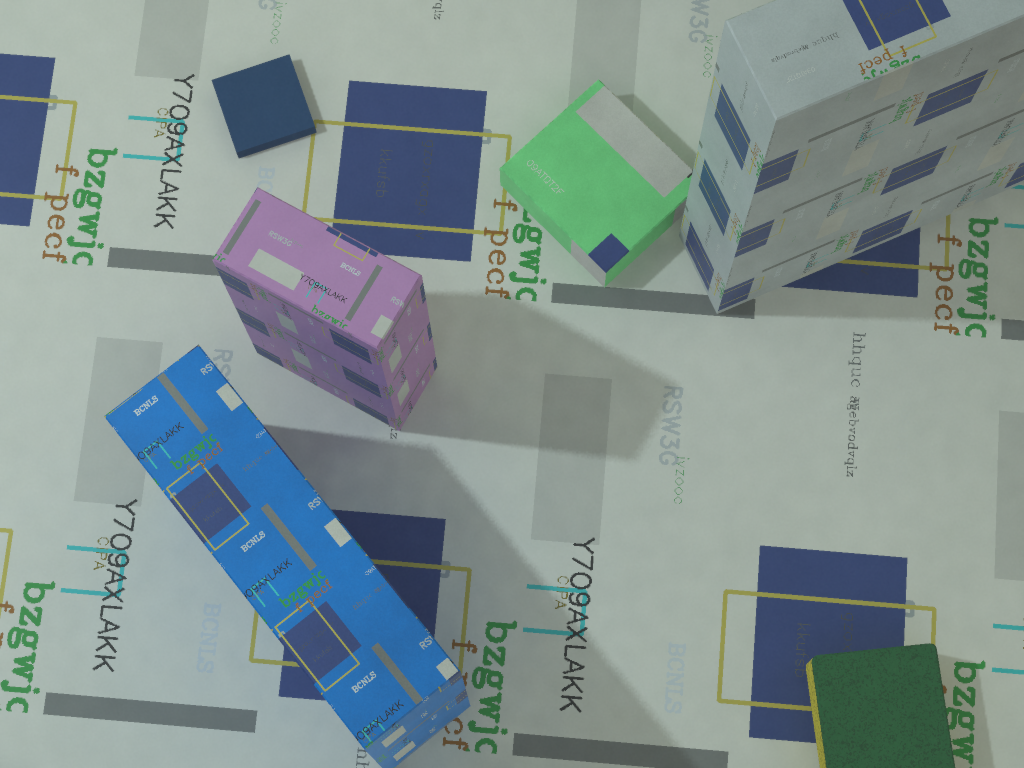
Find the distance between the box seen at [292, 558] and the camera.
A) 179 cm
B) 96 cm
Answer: B
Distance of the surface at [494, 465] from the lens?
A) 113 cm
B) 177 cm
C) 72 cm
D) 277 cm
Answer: A
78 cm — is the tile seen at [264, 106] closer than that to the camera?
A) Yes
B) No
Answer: B
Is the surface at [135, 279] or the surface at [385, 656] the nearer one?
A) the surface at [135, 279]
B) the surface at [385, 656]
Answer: B
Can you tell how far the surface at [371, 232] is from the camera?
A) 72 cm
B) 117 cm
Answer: B
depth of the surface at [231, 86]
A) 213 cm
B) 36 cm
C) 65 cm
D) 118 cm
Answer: D
